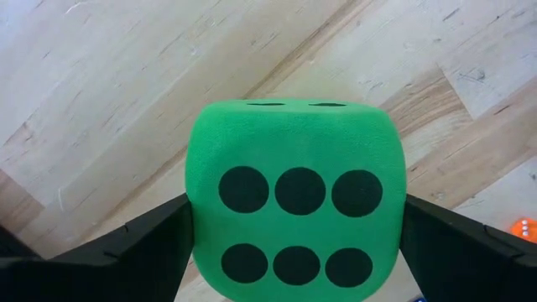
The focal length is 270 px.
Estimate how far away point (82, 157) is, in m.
0.171
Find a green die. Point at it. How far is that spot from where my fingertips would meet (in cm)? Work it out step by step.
Where the fingertips would meet: pixel (296, 200), depth: about 11.0 cm
Green die: pixel (297, 180), depth: about 8.9 cm
Forward = object depth - fingertip depth = 8.9 - 11.0 = -2.1 cm
Right of the fingertips: about -0.1 cm
Down from the fingertips: about -1.0 cm
Distance = sqrt(forward^2 + right^2 + down^2) = sqrt((-2.1)^2 + (-0.1)^2 + (-1.0)^2) = 2.3 cm
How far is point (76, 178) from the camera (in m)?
0.175
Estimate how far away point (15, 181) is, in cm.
17.6
